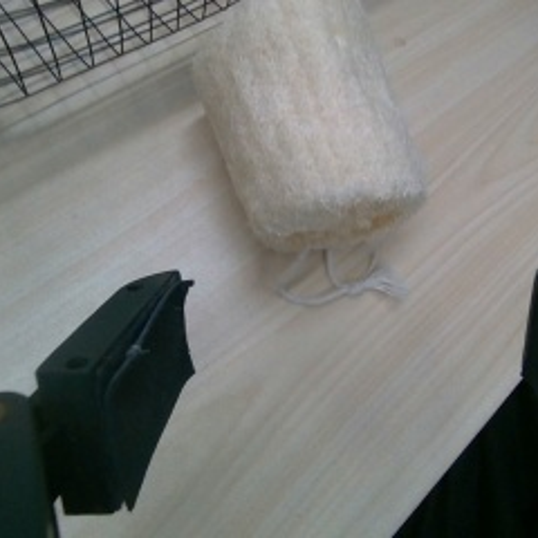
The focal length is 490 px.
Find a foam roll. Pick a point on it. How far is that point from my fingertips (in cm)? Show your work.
Where the fingertips would meet: at (351, 301), depth ~ 11.4 cm
Foam roll: at (321, 158), depth ~ 14.4 cm
Forward = object depth - fingertip depth = 14.4 - 11.4 = 3.0 cm
Right of the fingertips ~ -0.6 cm
Down from the fingertips ~ -4.0 cm
Straight-line distance = sqrt(forward**2 + right**2 + down**2) = sqrt(3.0**2 + (-0.6)**2 + (-4.0)**2) = 5.0 cm
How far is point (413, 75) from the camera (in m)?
0.238
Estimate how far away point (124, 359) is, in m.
0.073
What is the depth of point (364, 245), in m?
0.203
